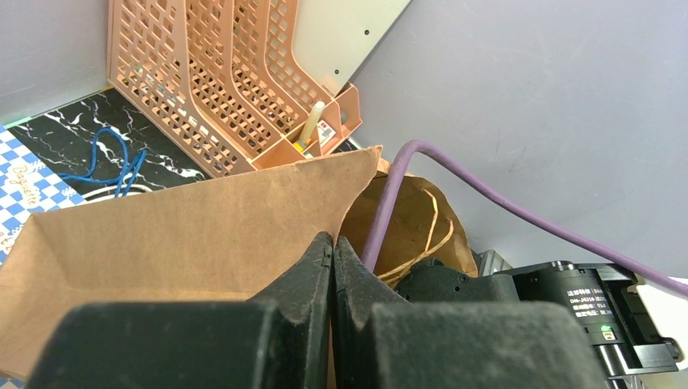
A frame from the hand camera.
1. How far does the camera sit from the point at (247, 196)? Tell me briefly.
18.2 cm, roughly.
2. Distance of the point at (557, 120) relative to the point at (439, 176)? Tell me briefly.
About 24.5 cm apart.
3. how far apart the point at (247, 196) and the point at (139, 309)
Tell me briefly.
Best guess: 15.3 cm.
4. What distance separates the point at (621, 236) from the camera? Tell me briefly.
66.7 cm, roughly.
